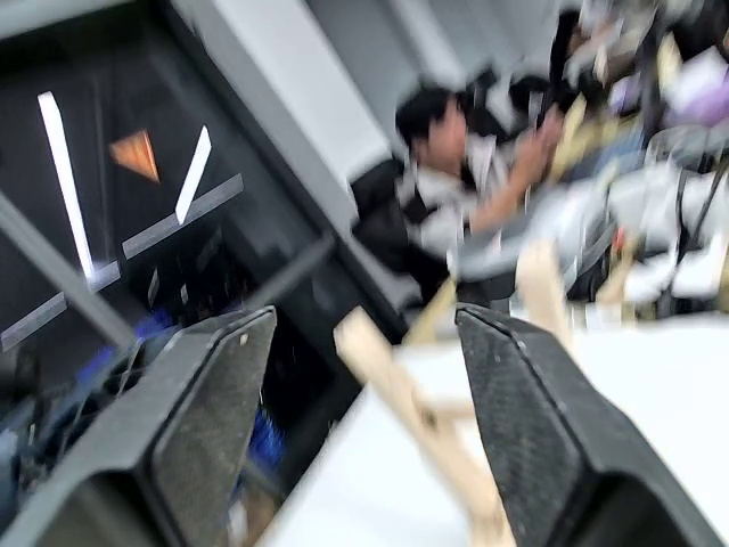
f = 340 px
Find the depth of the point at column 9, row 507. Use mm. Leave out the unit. 157
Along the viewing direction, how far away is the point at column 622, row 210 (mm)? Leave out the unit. 522
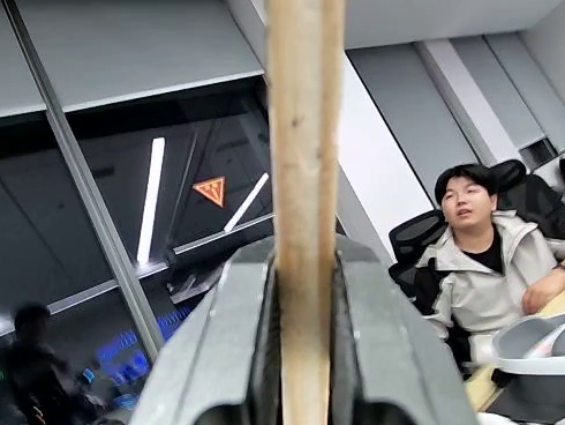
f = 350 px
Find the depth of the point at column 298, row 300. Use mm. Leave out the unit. 83
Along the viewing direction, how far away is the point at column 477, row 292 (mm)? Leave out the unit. 1078
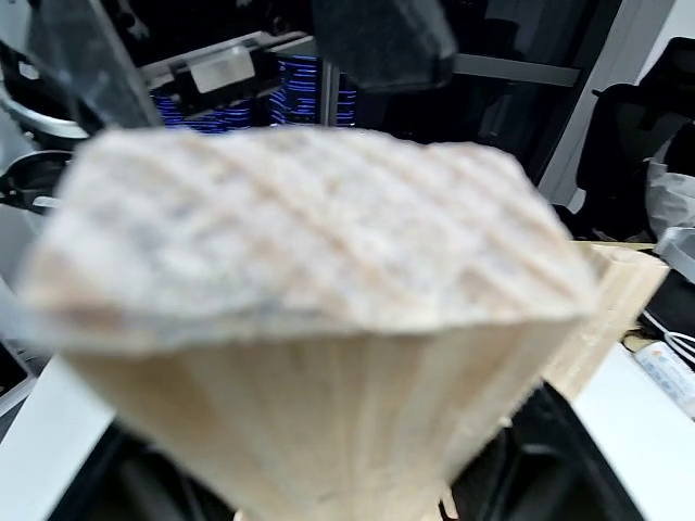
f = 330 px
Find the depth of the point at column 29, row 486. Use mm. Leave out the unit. 257
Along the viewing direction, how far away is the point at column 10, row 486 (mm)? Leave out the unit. 254
